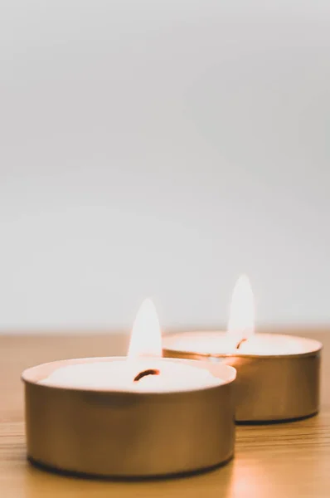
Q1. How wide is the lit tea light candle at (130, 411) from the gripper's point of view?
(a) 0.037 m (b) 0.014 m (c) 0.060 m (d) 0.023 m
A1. a

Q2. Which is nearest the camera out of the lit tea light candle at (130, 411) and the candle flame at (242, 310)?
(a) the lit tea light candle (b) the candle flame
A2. a

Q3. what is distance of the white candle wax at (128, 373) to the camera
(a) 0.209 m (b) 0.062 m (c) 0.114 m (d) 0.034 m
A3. a

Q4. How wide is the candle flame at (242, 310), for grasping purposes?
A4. 0.006 m

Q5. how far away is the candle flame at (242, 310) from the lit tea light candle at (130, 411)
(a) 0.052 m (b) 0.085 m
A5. b

